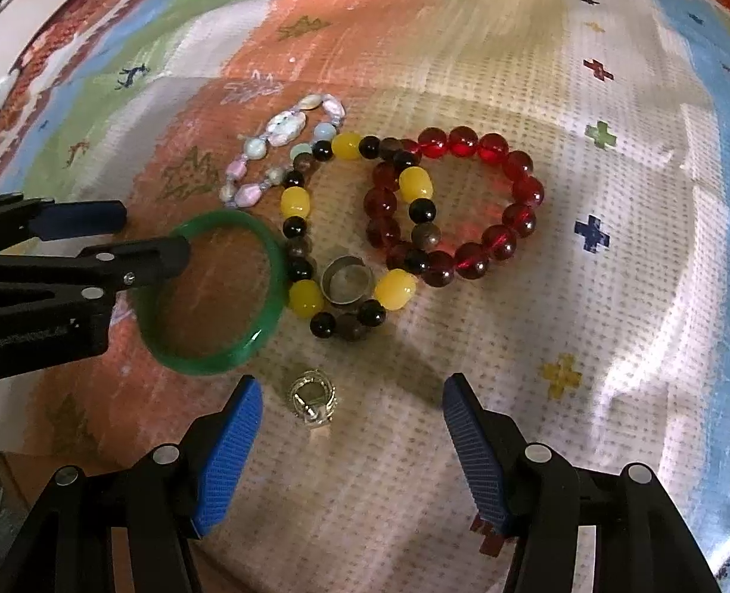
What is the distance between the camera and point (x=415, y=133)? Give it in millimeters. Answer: 153
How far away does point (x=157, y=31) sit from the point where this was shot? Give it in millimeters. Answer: 243
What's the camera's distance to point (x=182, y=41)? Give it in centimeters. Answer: 21.9
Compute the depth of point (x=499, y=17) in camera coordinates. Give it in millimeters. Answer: 174
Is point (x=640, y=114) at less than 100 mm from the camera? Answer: no
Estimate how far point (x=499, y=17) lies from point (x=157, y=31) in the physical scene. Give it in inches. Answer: 12.1
